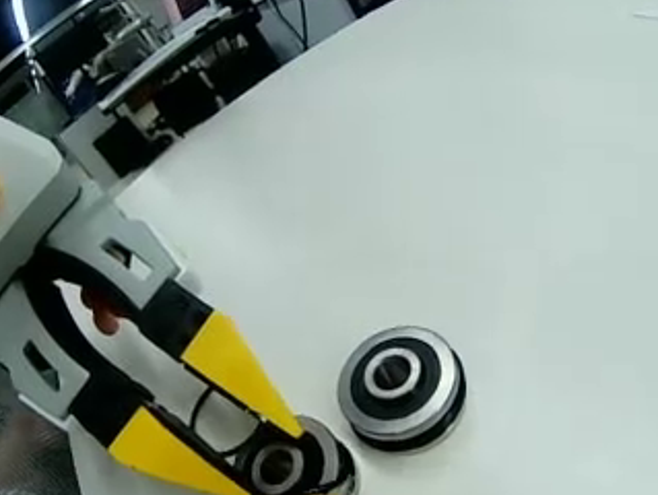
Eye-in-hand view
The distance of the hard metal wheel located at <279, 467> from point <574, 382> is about 101 mm.
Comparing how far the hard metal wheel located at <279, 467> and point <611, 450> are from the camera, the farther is the hard metal wheel located at <279, 467>.
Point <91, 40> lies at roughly 3099 mm from the camera.
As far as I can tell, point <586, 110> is 227 mm from the camera.
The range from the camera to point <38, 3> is 2983 mm.
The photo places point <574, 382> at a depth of 123 mm.
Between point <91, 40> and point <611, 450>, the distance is 4124 mm.
